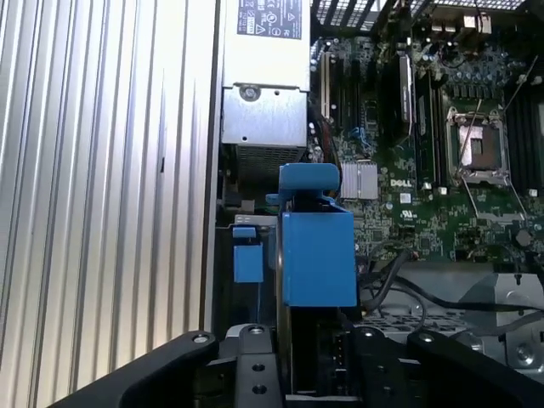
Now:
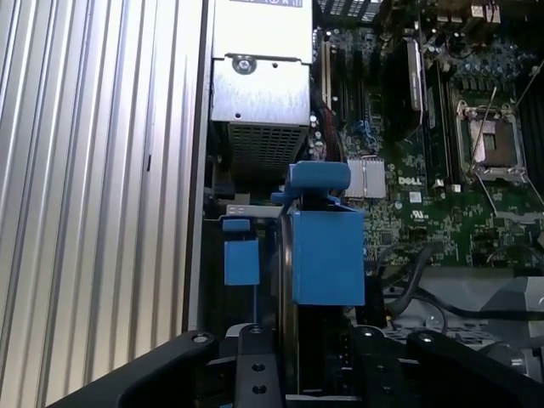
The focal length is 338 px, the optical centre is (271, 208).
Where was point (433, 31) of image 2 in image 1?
[428, 40]
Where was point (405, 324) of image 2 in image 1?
[392, 312]
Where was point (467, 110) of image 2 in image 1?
[456, 116]
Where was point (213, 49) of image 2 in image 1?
[223, 79]
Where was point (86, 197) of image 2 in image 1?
[107, 197]
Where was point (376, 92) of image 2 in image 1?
[372, 99]
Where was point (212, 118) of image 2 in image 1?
[223, 141]
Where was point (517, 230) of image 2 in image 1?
[497, 229]
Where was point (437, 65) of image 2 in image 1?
[429, 75]
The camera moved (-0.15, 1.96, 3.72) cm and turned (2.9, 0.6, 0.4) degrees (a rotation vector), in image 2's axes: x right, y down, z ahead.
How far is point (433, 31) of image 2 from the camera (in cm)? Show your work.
Same point in image 1: (428, 40)
Lens distortion: small
With the camera's turn undone = (428, 40) rotated by (-2.9, -0.6, -0.4) degrees = (419, 61)
Shift in y = 61 - 31 = 30 px
Pixels from centre = 61 - 208 = -147 px
Depth = (focal length * move down - pixels from centre * move ahead) / shift = (338 * 1.96 - (-147) * 3.72) / 30 = (662.48 - (-546.84)) / 30 = 1209.32 / 30 = 40.3 cm
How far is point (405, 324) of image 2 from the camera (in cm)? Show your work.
Same point in image 1: (392, 312)
Lens distortion: small
With the camera's turn undone = (392, 312) rotated by (-2.9, -0.6, -0.4) degrees = (391, 330)
Shift in x = 391 - 405 = -14 px
Pixels from centre = 391 - 271 = 120 px
Depth = (focal length * move right - pixels from centre * move ahead) / shift = (338 * (-0.15) - 120 * 3.72) / (-14) = (-50.7 - 446.4) / (-14) = -497.1 / (-14) = 35.5 cm
